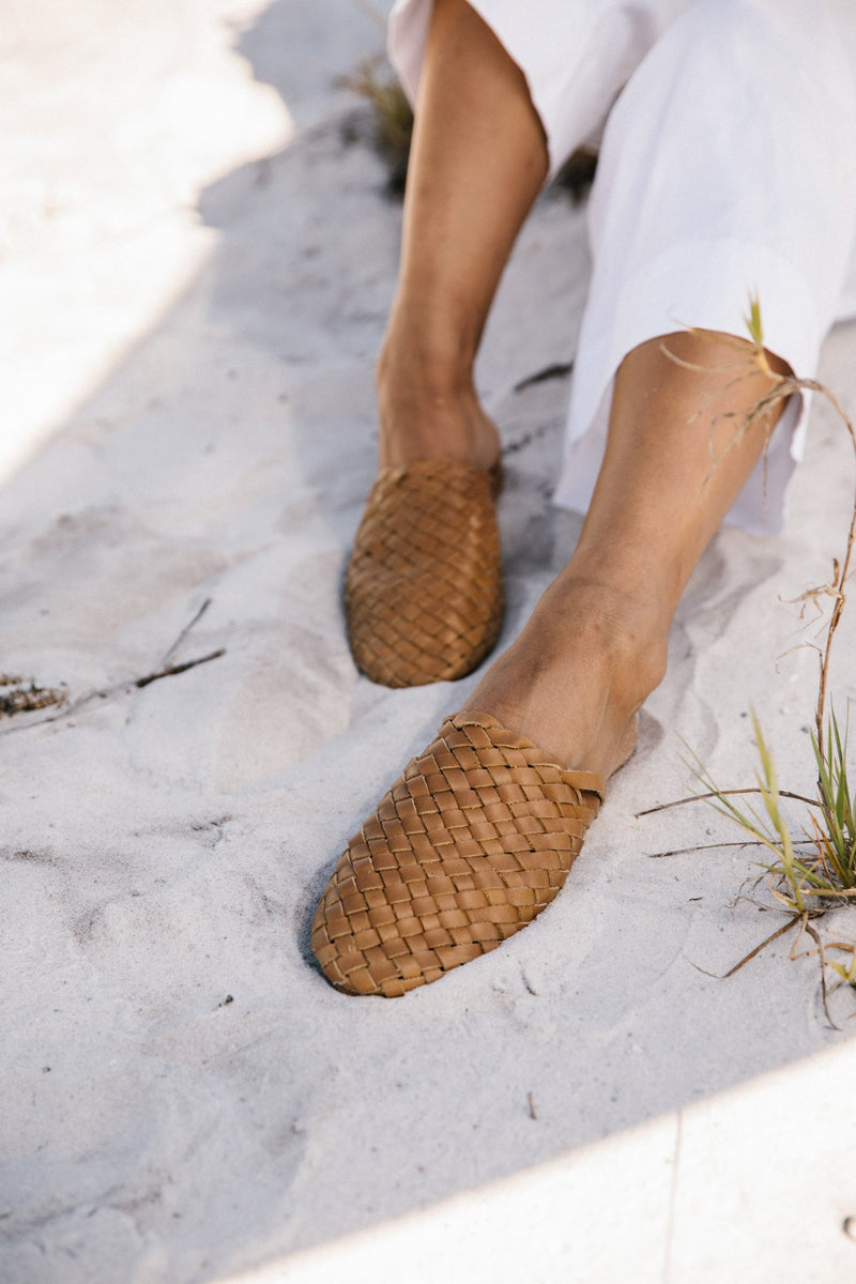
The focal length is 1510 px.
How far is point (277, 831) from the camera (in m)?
0.77
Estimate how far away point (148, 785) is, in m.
0.80
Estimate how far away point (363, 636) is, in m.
0.89
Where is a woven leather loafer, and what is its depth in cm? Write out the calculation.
Pixel: (451, 859)
Edge pixels: (330, 980), (548, 762)
Span in the image = √((548 - 330)² + (980 - 762)²) = 308 px
Physical span ≈ 14.4 cm
Distance = focal length × physical span / span in the image = 1510 × 14.4 / 308 = 70.6 cm
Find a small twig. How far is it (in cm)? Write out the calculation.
Pixel: (724, 795)
Edge pixels: (636, 813), (816, 798)
Span in the image = √((816 - 636)² + (813 - 798)²) = 181 px
Physical span ≈ 8.5 cm
Distance = focal length × physical span / span in the image = 1510 × 8.5 / 181 = 70.9 cm
